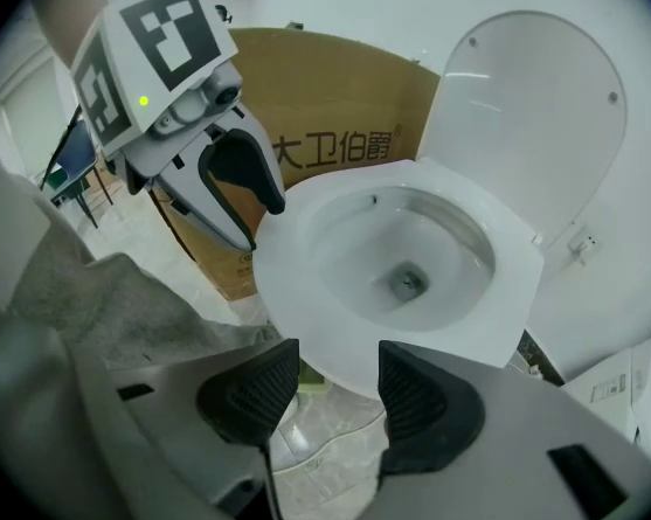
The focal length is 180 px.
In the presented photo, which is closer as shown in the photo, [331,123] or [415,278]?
[331,123]

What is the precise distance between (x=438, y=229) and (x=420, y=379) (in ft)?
1.32

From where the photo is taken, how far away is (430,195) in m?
0.32

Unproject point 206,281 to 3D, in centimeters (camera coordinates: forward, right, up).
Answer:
(61.0, -45.4, -8.0)

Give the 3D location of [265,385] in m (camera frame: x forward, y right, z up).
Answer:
(0.071, -0.028, -0.058)

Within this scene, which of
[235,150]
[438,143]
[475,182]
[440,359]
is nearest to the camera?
[440,359]

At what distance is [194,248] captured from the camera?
37.2cm

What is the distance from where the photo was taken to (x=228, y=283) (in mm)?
500

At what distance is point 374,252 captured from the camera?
0.40 meters

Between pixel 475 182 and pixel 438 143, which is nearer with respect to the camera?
pixel 475 182

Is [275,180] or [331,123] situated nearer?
[275,180]

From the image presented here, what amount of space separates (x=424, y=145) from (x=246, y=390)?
1.627ft

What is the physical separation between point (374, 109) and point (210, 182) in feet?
1.37

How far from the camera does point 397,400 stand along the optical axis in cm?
6.2

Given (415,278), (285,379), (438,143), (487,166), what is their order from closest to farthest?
1. (285,379)
2. (487,166)
3. (438,143)
4. (415,278)

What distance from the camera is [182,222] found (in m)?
0.32

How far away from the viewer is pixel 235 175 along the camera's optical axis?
0.17 metres

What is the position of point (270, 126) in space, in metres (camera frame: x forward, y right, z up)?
(0.277, -0.105, 0.245)

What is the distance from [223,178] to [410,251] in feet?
1.33

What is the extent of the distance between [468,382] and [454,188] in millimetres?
385

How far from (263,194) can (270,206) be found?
14mm

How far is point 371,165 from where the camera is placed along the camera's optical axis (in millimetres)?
441

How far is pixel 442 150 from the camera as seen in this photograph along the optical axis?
0.998 ft
